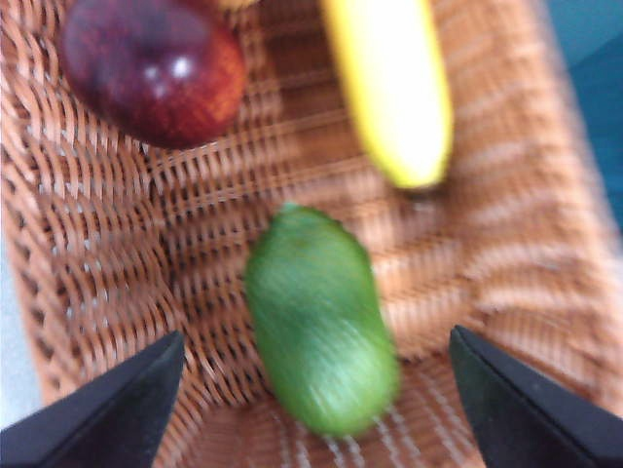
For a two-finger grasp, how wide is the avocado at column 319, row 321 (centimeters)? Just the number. 4.7
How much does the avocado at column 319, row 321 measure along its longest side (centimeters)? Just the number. 8.6
